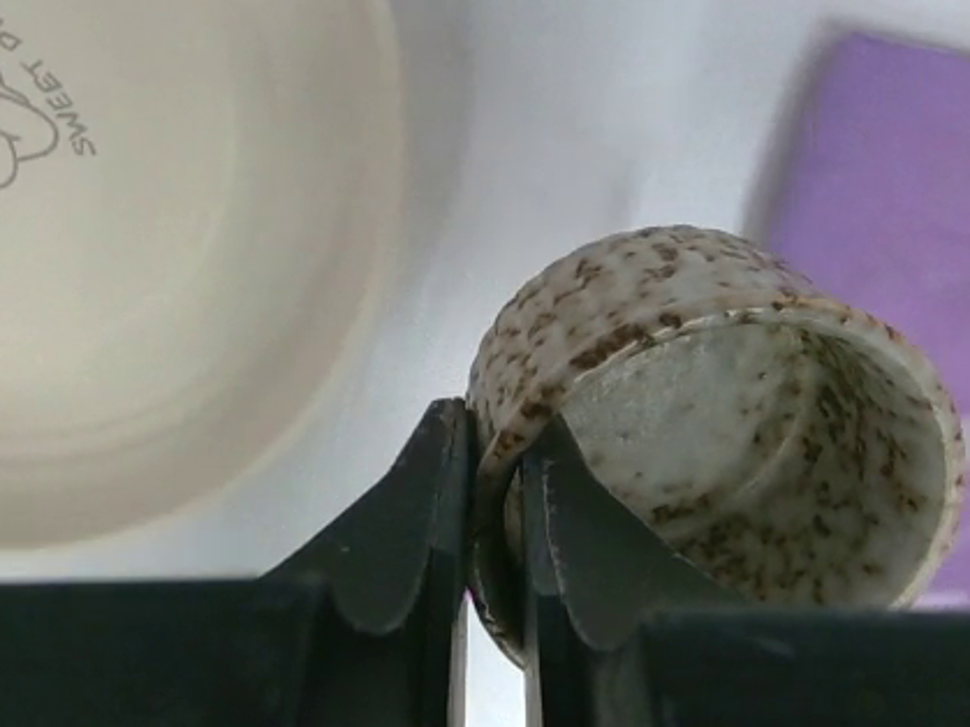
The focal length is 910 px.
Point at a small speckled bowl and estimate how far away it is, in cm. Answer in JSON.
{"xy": [760, 417], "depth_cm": 16.0}
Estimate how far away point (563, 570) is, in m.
0.08
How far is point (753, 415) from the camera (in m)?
0.16
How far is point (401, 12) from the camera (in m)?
0.21
